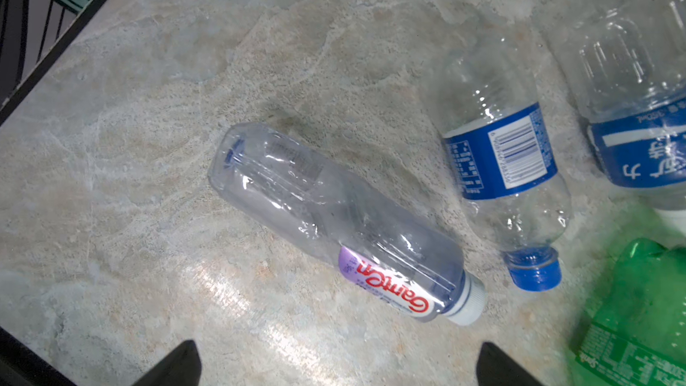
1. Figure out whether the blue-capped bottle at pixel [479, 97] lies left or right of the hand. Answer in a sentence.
Relative to my fingers, the blue-capped bottle at pixel [479, 97] is on my right.
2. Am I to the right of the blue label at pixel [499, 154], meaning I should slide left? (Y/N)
N
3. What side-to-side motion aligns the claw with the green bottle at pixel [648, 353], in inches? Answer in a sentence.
The left-right offset of the green bottle at pixel [648, 353] with respect to the end effector is 7.7 in right.
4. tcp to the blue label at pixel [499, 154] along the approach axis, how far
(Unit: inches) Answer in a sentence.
Ignoring sideways offset, the blue label at pixel [499, 154] is ahead of the fingertips along the gripper's axis by 3.7 in.
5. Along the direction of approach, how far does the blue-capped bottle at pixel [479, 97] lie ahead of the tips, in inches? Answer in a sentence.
The fingertips would come level with the blue-capped bottle at pixel [479, 97] after a forward move of 4.3 in.
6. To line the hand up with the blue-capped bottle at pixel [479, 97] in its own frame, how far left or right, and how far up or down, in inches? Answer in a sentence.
To line the gripper up with the blue-capped bottle at pixel [479, 97] in its own frame, it should move 3.3 in right and 2.2 in up.
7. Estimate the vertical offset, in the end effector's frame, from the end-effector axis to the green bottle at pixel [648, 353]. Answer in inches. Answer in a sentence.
The up/down move of the end effector in its own frame that lines it up with the green bottle at pixel [648, 353] is 3.1 in down.
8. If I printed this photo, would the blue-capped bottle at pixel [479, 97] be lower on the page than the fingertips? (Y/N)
N.
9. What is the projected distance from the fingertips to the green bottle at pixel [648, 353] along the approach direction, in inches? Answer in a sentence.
The green bottle at pixel [648, 353] lies ahead of the gripper tips, along the gripper axis, by 2.1 in.
